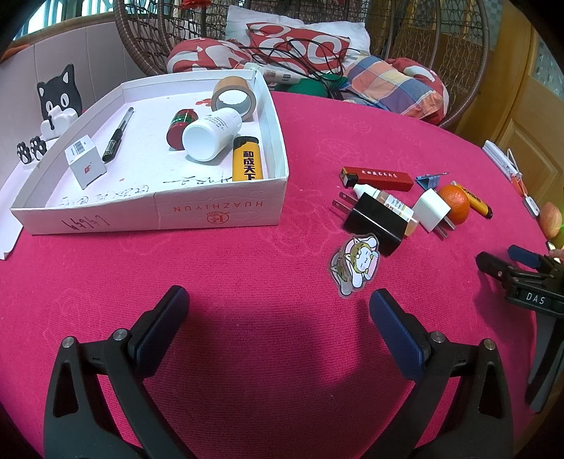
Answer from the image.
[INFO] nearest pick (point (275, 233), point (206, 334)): Point (206, 334).
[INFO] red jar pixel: (180, 125)
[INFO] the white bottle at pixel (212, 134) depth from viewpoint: 6 in.
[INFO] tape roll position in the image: (233, 97)
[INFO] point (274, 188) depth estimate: 5 in.
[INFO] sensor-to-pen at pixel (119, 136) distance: 7 in.
